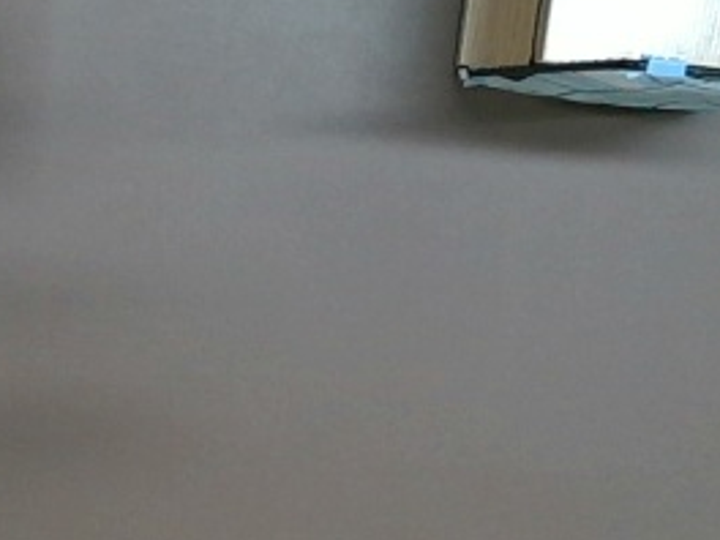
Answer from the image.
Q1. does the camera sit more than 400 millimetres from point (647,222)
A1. Yes

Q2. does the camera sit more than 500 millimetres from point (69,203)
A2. Yes

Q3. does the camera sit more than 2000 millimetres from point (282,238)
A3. No

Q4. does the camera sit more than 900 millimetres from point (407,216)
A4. No

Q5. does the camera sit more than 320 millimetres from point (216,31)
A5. Yes

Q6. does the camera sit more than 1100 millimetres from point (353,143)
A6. No

